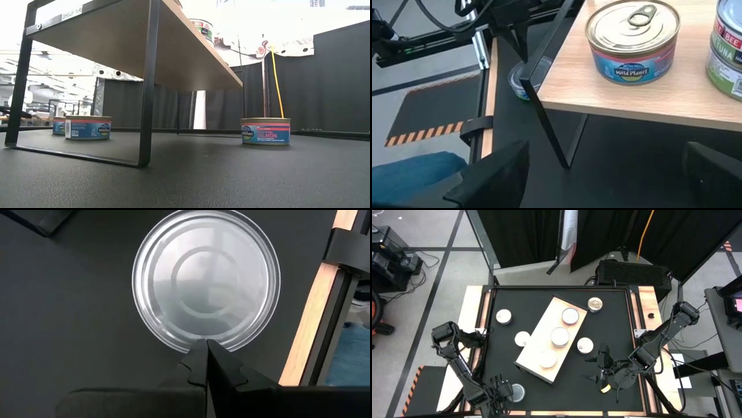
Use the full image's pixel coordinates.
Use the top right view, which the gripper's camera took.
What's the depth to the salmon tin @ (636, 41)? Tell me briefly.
Looks like 230 mm.
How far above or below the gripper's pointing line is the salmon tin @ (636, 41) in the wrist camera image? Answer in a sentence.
Go 25 mm up.
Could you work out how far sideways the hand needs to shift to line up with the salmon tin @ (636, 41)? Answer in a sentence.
My estimate is 35 mm to the right.
